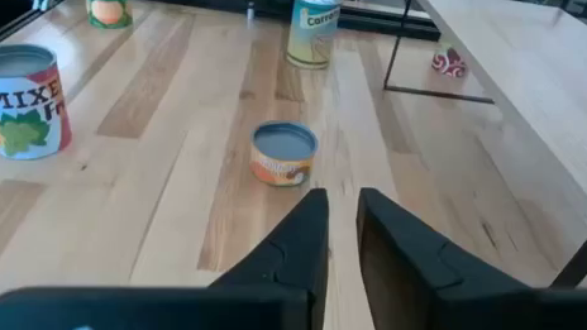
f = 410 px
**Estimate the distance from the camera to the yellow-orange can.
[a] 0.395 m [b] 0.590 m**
a

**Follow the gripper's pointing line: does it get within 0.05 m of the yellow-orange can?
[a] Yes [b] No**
b

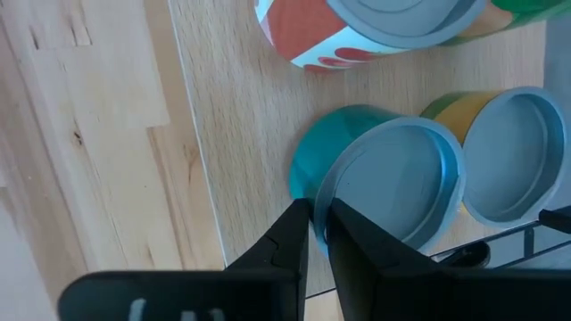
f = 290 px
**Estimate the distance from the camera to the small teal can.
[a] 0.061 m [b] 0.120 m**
b

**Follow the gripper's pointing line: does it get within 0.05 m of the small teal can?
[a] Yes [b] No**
a

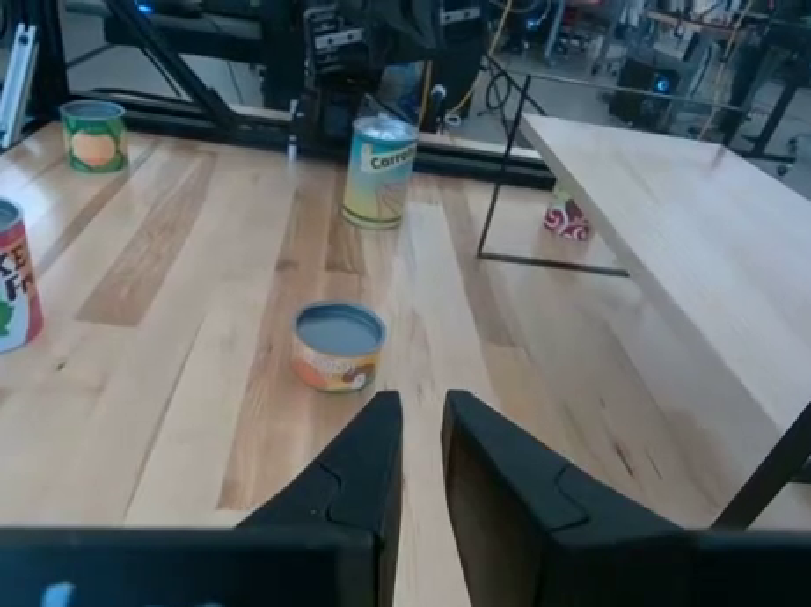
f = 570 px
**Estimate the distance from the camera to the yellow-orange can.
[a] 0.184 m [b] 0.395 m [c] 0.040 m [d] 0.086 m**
b

